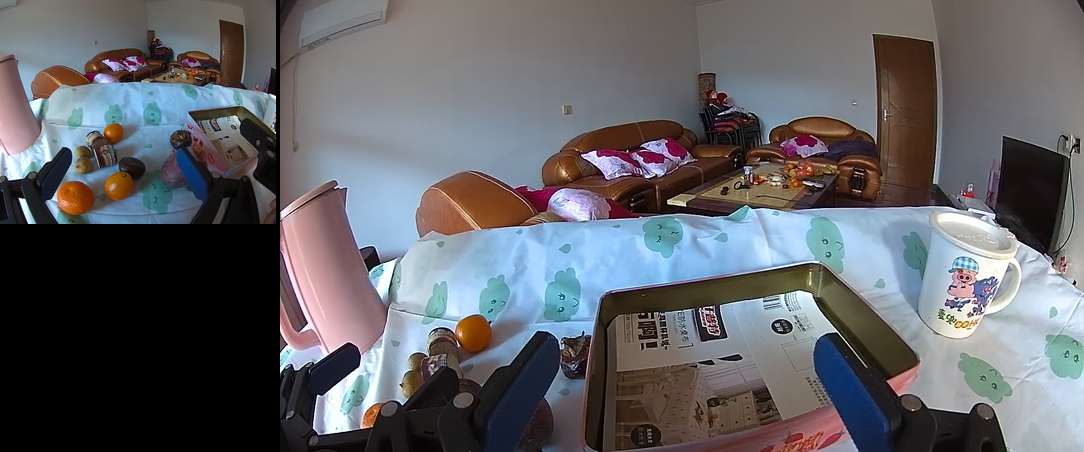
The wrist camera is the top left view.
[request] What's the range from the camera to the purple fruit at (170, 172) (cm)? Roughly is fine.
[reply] 13 cm
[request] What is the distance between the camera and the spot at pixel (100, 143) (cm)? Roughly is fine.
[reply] 20 cm
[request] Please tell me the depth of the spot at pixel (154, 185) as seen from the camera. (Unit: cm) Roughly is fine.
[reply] 15 cm
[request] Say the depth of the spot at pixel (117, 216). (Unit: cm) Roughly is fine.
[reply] 11 cm
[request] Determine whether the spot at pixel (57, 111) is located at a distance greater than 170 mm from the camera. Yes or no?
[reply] yes
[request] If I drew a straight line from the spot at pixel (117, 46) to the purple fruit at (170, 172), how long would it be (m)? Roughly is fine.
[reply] 3.42 m
